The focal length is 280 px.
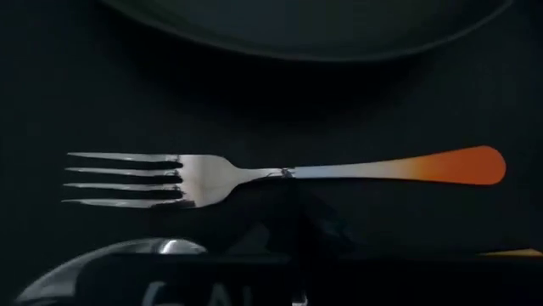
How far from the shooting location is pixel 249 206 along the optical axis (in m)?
0.109

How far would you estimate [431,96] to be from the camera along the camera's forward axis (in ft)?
0.435

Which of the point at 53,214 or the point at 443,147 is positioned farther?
the point at 443,147

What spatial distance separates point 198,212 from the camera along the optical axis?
0.347 feet

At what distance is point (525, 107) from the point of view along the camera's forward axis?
137mm

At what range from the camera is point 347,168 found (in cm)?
11.4

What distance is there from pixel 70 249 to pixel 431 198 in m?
0.146

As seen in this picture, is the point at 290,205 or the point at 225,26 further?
the point at 225,26

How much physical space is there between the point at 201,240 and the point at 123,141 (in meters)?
0.050

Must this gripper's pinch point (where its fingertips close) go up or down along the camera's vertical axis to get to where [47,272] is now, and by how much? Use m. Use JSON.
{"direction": "down", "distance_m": 0.022}

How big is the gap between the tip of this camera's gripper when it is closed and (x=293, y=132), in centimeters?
3.0

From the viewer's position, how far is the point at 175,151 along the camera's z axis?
0.110 m

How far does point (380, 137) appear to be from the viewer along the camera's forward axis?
0.124m

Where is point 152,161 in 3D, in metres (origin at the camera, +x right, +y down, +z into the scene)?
(-0.048, 0.002, 0.108)

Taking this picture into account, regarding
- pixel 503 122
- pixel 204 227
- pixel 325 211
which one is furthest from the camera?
pixel 503 122

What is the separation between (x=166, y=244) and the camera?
0.104 m

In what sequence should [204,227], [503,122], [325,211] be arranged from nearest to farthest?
1. [325,211]
2. [204,227]
3. [503,122]

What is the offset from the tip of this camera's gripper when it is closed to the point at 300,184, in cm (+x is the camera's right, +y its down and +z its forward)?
(0.1, -0.7, 0.3)

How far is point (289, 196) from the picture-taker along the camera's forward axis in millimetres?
98

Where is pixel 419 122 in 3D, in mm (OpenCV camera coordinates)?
(69, -16, 129)

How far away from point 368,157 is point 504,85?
0.284 ft

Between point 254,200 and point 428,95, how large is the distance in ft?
0.321

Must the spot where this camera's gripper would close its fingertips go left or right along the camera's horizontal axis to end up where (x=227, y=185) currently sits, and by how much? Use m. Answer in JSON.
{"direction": "left", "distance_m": 0.028}

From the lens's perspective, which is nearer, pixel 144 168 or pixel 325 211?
pixel 325 211

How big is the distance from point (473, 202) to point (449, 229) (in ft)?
0.060

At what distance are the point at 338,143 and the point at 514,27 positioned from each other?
4.93 inches

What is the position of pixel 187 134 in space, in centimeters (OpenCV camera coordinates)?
(-3.5, -0.9, 11.3)
